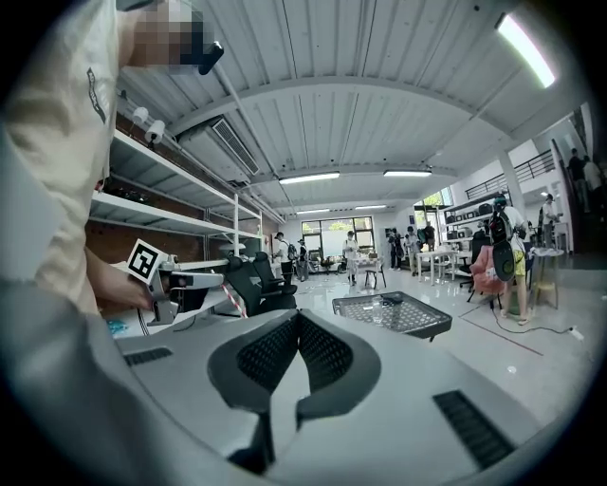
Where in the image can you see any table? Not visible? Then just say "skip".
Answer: <403, 318>
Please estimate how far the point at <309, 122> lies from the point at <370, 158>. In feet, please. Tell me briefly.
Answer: Straight line: 5.1 ft.
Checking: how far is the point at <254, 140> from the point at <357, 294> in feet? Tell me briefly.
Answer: Best guess: 12.3 ft.
